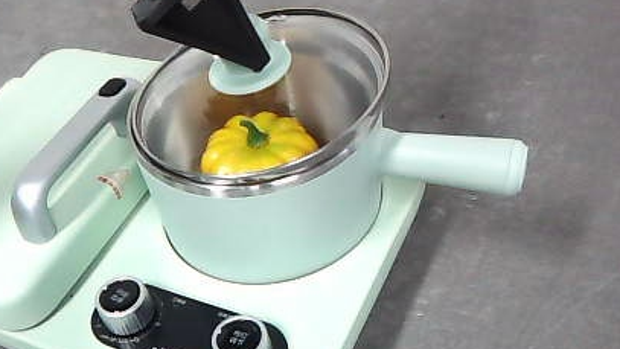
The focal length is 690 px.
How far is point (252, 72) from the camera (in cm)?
40.4
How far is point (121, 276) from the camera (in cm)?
44.0
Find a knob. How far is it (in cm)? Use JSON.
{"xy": [125, 307], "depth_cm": 42.4}
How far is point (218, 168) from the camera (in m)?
0.444
